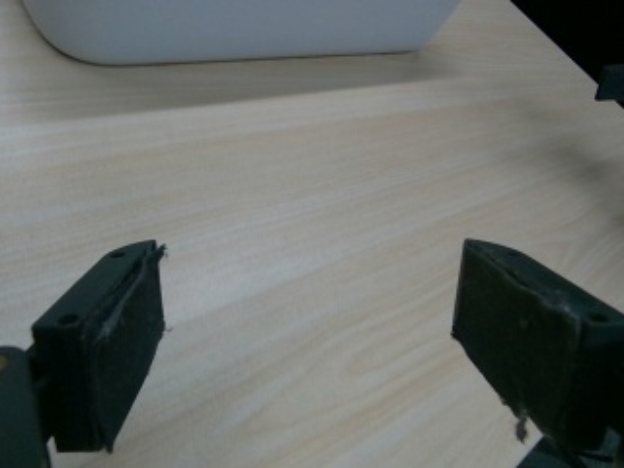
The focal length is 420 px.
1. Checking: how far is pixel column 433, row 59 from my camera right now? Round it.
38cm
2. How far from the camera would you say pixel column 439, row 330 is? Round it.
21cm
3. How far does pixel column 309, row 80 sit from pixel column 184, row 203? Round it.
14cm
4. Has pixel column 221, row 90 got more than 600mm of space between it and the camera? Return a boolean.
false
